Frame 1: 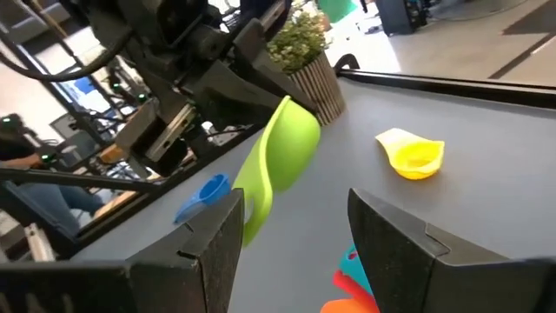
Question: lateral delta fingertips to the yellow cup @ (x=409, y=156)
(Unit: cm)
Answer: Right 14.6 centimetres.

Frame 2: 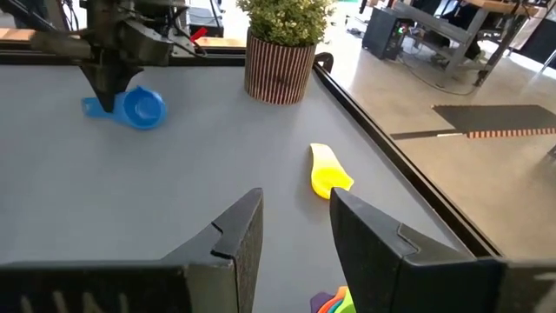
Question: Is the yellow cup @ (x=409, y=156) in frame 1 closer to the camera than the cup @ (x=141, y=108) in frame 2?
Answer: Yep.

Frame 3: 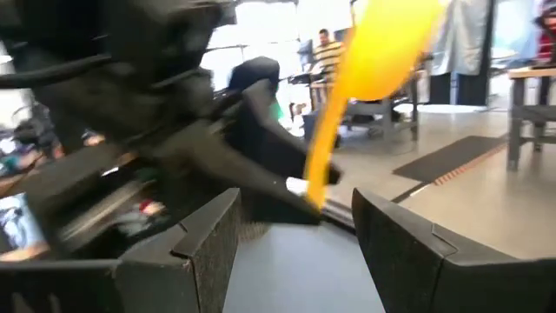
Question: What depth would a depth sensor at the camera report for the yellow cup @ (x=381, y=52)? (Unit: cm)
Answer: 8.8 centimetres.

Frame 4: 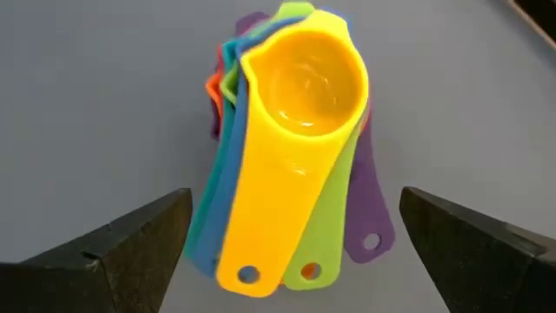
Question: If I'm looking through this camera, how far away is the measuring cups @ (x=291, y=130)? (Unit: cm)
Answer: 12.3 centimetres.

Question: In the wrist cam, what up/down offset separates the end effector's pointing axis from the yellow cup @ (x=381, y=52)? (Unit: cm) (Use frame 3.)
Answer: Up 5.5 centimetres.

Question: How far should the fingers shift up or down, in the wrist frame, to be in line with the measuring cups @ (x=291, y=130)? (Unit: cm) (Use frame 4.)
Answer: Up 2.3 centimetres.

